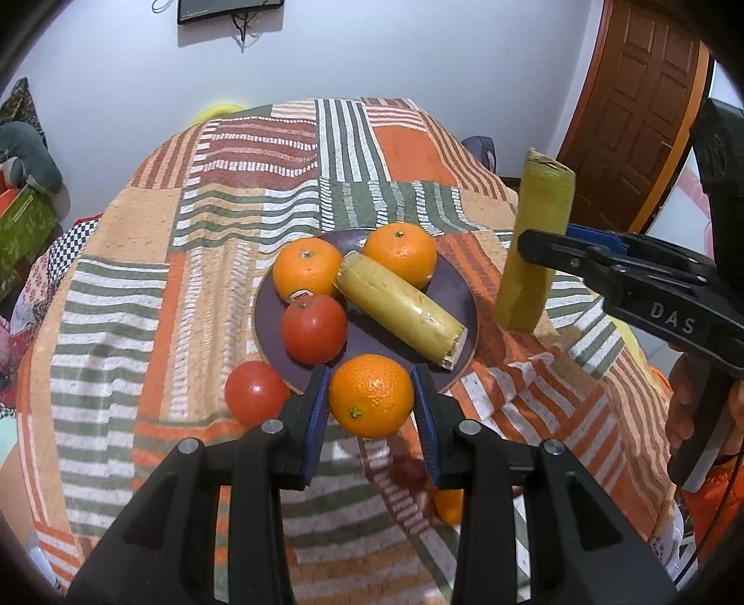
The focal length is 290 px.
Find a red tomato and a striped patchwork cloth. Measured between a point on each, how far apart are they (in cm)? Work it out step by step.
Red tomato: at (314, 324), depth ≈ 19.0 cm
Striped patchwork cloth: at (145, 330), depth ≈ 21.2 cm
Gap across the image ≈ 18.1 cm
Depth gap = 21.2 - 19.0 = 2.2 cm
Distance = √(gap across the image² + depth gap²) = √(18.1² + 2.2²) = 18.2 cm
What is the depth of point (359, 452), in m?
0.169
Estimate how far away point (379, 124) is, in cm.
47.5
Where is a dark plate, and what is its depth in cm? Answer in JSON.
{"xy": [448, 288], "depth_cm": 26.3}
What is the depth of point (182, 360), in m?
0.203
